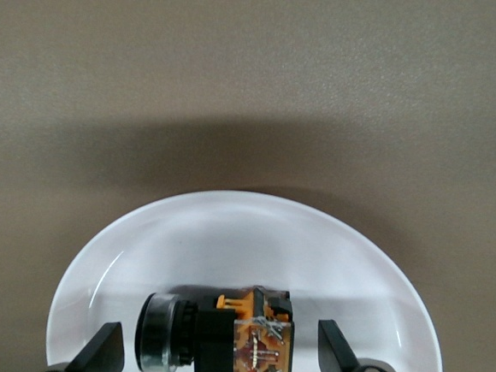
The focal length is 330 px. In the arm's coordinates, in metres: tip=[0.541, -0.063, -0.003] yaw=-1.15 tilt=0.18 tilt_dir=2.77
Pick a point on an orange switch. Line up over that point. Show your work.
Orange switch: at (223, 346)
Spot straight below the gripper: (220, 327)
Gap right in the image ≈ 0.004 m
Gap up in the image ≈ 0.002 m
Image right, in the arm's axes = (cos(yaw), sin(yaw)) = (cos(-1.15), sin(-1.15)) = (0.408, -0.913)
Image up, in the arm's axes = (-sin(yaw), cos(yaw)) = (0.913, 0.408)
Move = gap right · image right + gap up · image up = 0.004 · (0.408, -0.913) + 0.002 · (0.913, 0.408) = (0.003, -0.003) m
Target = tip + move = (0.541, -0.063) + (0.003, -0.003) = (0.544, -0.066) m
Length of the move = √(0.003² + (-0.003)²) = 0.004 m
Lined up already (within 0.02 m)? 0.004 < 0.02, so yes
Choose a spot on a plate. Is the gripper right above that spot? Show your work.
Plate: at (240, 231)
Spot straight below the gripper: (220, 327)
Gap right in the image ≈ 0.010 m
Gap up in the image ≈ 0.048 m
Image right, in the arm's axes = (cos(yaw), sin(yaw)) = (cos(-1.15), sin(-1.15)) = (0.408, -0.913)
Image up, in the arm's axes = (-sin(yaw), cos(yaw)) = (0.913, 0.408)
Move = gap right · image right + gap up · image up = 0.010 · (0.408, -0.913) + 0.048 · (0.913, 0.408) = (0.048, 0.010) m
Target = tip + move = (0.541, -0.063) + (0.048, 0.010) = (0.589, -0.053) m
Length of the move = √(0.048² + 0.010²) = 0.049 m
Lined up (within 0.02 m)? 0.049 ≥ 0.02, so no
